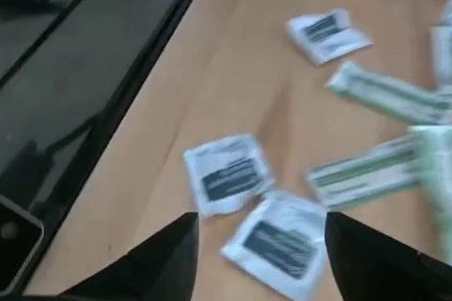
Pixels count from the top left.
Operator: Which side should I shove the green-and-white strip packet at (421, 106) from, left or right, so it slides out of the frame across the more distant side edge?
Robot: right
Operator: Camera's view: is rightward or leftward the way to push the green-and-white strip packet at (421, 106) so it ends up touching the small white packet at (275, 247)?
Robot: leftward
